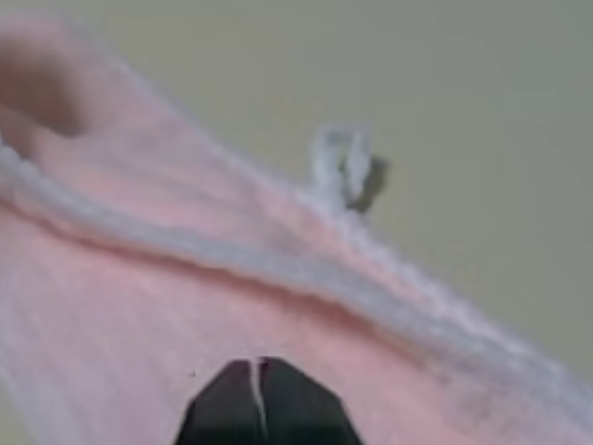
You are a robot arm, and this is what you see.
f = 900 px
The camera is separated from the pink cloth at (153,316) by 26 cm.
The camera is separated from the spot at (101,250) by 28 cm.
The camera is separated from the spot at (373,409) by 24 cm.
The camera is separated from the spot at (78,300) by 27 cm.
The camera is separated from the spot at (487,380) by 23 cm.
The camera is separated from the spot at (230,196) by 29 cm.
